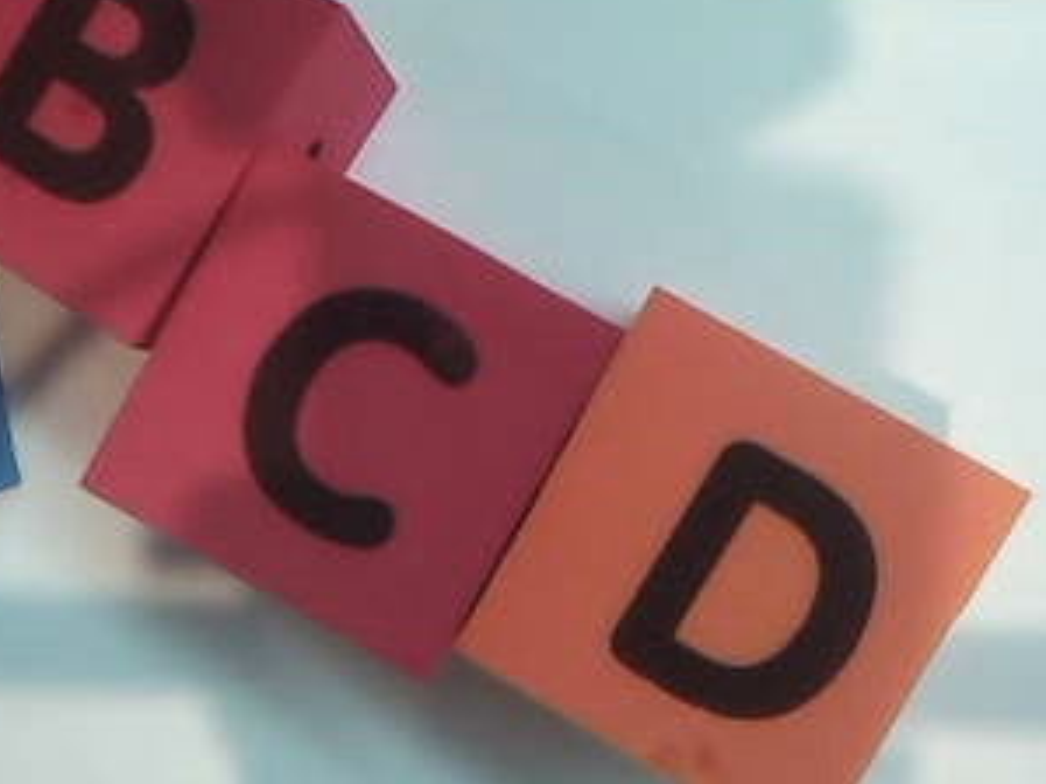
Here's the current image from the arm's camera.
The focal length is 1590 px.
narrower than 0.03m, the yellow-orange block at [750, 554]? No
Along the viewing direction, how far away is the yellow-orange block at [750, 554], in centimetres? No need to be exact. Somewhere near 19cm.
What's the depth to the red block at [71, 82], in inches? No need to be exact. The depth is 8in.
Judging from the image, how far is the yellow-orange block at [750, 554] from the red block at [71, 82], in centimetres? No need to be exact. Roughly 10cm in a straight line.
